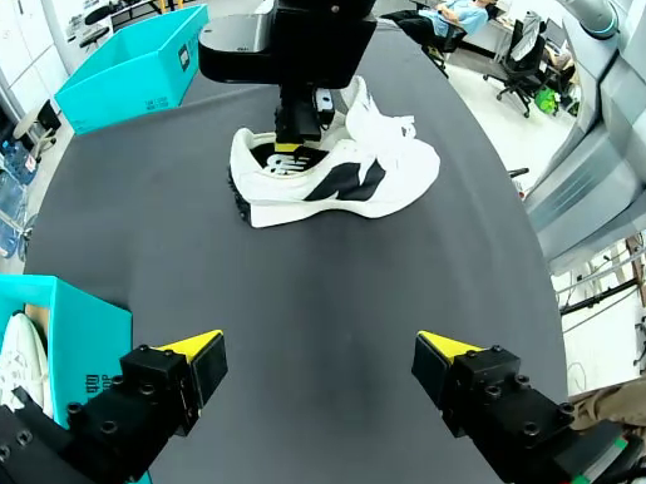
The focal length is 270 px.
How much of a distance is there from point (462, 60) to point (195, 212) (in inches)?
139.80

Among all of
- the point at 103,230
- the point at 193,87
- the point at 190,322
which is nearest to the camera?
the point at 190,322

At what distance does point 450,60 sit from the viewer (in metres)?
2.293

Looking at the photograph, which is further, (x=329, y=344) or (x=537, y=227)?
(x=537, y=227)

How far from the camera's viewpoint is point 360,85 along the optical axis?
0.234m

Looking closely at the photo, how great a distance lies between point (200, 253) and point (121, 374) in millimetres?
186

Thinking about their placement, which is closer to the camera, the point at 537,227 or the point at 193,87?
the point at 193,87

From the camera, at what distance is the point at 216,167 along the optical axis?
1.206 ft

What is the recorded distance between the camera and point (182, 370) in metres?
0.066

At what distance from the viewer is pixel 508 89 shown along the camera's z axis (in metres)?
1.986

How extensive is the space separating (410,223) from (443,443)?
11.97 inches

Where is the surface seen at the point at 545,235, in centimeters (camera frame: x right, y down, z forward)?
(65.7, -1.6, 58.1)

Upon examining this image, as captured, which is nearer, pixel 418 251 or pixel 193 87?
pixel 418 251

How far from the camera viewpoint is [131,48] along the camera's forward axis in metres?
0.490

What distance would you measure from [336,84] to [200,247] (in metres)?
0.253

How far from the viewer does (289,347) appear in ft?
0.903

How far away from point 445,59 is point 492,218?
301.9 cm

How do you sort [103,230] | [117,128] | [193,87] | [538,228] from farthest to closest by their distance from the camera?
[538,228] → [193,87] → [117,128] → [103,230]

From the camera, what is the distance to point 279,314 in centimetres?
29.0

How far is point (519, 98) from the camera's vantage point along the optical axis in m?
2.026

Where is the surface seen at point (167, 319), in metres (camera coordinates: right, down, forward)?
(-0.187, 0.094, 0.270)

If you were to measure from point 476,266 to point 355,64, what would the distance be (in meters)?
0.315

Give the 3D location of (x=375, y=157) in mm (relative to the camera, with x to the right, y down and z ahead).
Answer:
(63, -100, 299)
